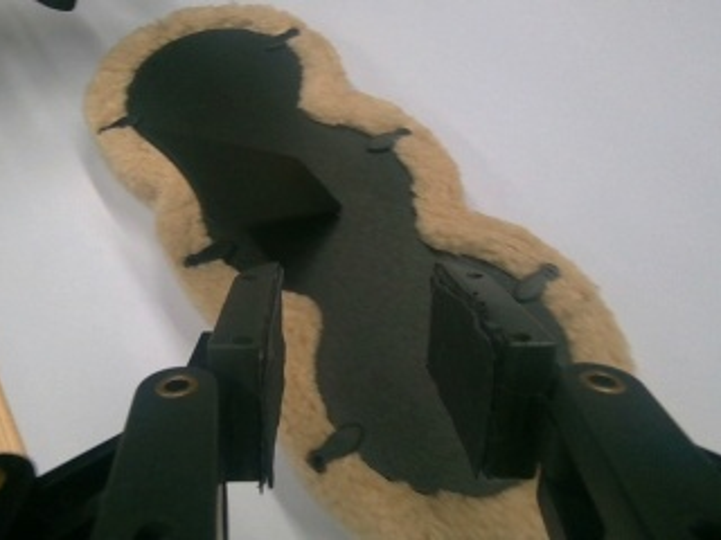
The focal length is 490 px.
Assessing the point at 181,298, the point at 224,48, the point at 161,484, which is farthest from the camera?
the point at 224,48

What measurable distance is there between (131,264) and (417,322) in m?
0.135

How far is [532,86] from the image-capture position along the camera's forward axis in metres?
0.287

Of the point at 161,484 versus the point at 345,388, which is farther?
the point at 345,388

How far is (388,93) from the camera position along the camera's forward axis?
0.281 metres

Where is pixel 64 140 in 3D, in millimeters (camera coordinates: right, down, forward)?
(-162, -71, 253)

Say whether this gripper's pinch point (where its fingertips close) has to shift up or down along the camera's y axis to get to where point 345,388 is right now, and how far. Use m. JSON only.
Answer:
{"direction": "down", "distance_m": 0.034}

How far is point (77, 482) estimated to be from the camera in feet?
0.191

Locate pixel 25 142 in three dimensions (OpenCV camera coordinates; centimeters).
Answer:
(-18.3, -7.0, 25.0)

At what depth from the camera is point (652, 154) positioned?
0.876 feet

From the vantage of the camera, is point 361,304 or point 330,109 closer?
point 361,304

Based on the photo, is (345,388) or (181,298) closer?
(345,388)

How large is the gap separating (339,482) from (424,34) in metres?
0.264

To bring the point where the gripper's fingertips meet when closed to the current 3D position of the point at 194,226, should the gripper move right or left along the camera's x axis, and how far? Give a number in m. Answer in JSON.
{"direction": "left", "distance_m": 0.066}

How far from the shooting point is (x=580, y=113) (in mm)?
279

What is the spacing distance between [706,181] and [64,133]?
1.105 feet

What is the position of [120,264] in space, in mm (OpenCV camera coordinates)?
(-112, -3, 219)

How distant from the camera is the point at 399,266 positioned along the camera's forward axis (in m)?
0.194

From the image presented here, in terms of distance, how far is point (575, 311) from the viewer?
0.187 metres

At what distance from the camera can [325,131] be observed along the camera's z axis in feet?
0.745

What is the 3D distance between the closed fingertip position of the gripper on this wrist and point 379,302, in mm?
74

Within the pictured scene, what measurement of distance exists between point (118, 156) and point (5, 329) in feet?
0.299

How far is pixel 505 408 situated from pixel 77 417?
179mm

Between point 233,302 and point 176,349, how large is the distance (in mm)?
133

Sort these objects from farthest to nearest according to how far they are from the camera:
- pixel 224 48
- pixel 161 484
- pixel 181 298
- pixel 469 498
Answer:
1. pixel 224 48
2. pixel 181 298
3. pixel 469 498
4. pixel 161 484

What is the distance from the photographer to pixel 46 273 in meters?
0.215

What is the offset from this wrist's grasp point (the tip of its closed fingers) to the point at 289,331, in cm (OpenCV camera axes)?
(-2.4, 1.6, 6.4)
